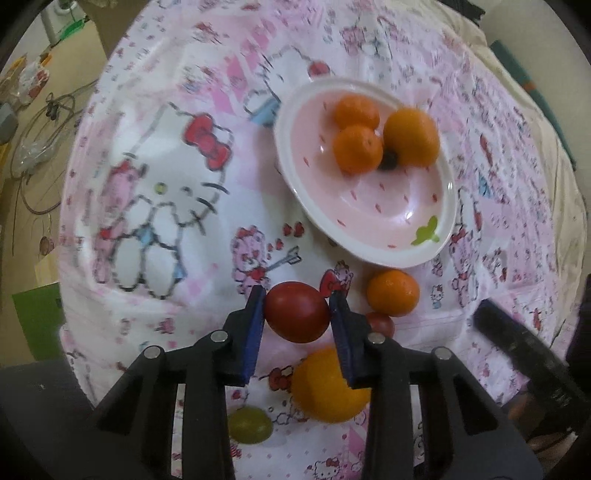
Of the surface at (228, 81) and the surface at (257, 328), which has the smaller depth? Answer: the surface at (257, 328)
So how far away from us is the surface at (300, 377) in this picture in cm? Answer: 12.6 cm
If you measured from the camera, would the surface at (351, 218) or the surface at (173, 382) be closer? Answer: the surface at (173, 382)
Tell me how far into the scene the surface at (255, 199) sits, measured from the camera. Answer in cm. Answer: 15.7 cm
